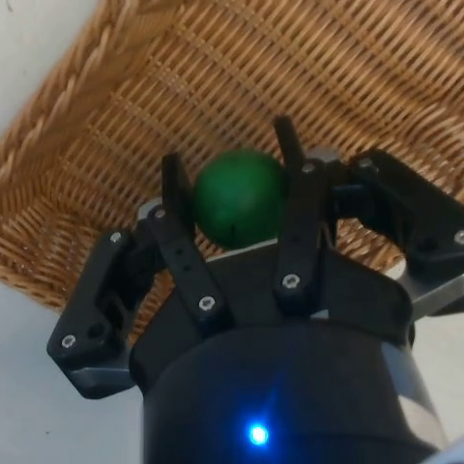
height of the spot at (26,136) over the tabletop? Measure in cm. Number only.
5.9

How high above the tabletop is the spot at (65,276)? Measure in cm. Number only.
4.6

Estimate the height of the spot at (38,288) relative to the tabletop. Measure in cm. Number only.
6.3

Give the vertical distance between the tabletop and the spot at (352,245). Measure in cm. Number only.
4.3

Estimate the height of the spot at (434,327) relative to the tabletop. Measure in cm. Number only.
0.0

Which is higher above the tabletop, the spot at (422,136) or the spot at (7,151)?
spot at (7,151)

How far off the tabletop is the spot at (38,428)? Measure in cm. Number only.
0.0

